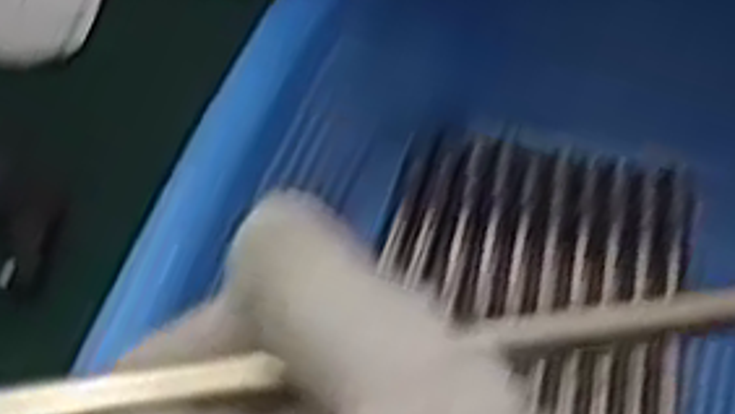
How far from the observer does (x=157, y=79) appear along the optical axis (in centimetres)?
51.2

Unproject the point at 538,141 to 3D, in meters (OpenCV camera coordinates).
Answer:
(0.047, -0.018, 0.456)

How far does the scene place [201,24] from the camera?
0.518 m

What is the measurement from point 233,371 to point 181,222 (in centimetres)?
16.5

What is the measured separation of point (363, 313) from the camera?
0.250m

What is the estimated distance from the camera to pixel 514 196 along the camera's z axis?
453 mm

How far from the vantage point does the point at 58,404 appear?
0.836 feet

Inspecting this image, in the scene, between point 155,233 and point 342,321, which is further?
point 155,233

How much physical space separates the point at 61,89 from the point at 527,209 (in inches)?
6.22

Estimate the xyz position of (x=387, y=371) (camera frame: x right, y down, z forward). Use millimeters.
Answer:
(3, 24, 241)

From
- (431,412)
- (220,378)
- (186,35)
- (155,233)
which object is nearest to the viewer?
(431,412)

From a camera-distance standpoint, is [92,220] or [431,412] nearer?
[431,412]

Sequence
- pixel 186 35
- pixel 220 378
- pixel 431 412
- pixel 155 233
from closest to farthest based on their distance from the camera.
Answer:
1. pixel 431 412
2. pixel 220 378
3. pixel 155 233
4. pixel 186 35

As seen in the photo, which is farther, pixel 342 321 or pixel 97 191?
pixel 97 191

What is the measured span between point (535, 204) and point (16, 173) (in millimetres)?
169

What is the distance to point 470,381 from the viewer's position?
240mm

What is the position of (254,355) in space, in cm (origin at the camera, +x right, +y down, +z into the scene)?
(-1.8, 2.4, 26.1)

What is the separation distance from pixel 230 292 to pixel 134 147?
0.254 m

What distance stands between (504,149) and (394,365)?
0.739 ft

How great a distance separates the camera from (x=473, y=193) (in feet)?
1.494

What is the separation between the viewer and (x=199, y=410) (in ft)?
0.849

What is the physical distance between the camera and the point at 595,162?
0.457 m

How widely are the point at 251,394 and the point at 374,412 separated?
0.102 feet
